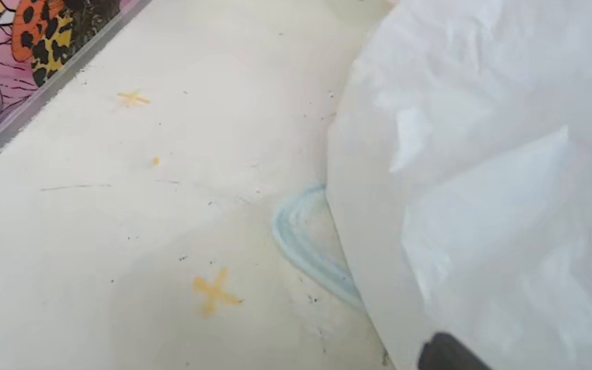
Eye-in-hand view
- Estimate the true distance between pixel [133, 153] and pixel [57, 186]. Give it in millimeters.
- About 47 millimeters
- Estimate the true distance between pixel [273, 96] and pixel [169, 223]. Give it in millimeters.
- About 116 millimeters
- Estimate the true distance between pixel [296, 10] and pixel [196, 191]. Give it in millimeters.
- About 192 millimeters
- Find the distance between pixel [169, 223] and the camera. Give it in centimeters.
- About 25 centimeters
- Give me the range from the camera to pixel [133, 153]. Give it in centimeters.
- About 28 centimeters
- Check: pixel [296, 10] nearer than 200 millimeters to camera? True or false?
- False
